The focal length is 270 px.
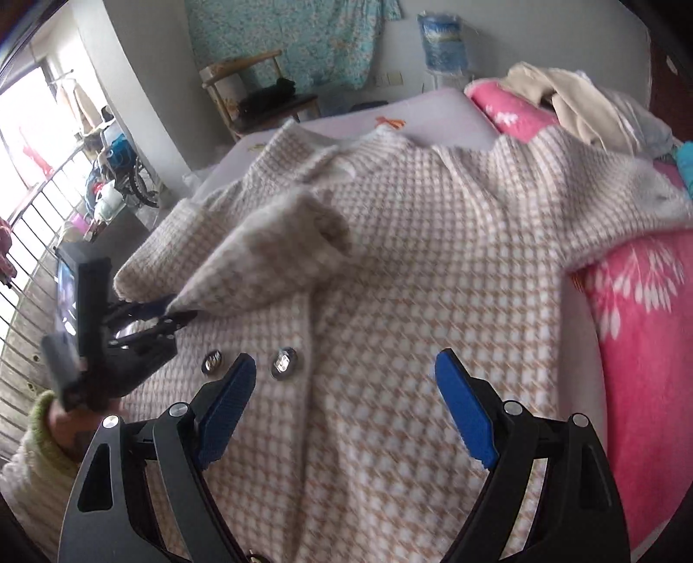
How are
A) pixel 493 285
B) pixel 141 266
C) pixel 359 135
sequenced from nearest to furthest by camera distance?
pixel 493 285 < pixel 141 266 < pixel 359 135

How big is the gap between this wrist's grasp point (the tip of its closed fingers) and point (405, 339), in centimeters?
7.2

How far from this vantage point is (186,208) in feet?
1.006

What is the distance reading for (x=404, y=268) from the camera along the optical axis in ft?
0.733

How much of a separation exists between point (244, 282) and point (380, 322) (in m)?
0.110

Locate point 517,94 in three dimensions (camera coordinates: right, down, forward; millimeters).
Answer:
(339, -378, 333)

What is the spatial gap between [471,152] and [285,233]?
235mm

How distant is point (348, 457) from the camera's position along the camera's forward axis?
0.494 feet

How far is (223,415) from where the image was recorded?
0.077 metres

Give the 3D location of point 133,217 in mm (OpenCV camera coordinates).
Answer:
(-1117, -372, 1056)

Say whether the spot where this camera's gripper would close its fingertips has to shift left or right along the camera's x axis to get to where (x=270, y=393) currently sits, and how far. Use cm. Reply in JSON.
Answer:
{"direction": "left", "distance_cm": 5.5}

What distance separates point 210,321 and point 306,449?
0.159m

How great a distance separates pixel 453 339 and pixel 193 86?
196.1cm

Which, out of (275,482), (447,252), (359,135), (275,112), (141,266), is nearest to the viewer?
(275,482)

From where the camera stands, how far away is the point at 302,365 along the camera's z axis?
0.612ft

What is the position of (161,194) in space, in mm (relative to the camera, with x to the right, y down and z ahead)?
(-1248, -636, 1432)

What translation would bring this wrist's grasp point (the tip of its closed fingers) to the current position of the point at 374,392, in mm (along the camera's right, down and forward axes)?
(19, 35, 42)

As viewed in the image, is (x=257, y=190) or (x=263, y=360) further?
(x=257, y=190)

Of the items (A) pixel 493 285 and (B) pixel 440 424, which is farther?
(A) pixel 493 285

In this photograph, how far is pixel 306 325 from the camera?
8.02 inches

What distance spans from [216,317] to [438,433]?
0.217m

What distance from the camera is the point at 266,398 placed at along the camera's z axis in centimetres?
17.8

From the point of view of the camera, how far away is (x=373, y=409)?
16.4 cm

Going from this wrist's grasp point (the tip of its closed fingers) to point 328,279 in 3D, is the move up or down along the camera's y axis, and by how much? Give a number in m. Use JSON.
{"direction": "up", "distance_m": 0.043}

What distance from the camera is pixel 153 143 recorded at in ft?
3.726

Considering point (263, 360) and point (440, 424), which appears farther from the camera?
point (263, 360)
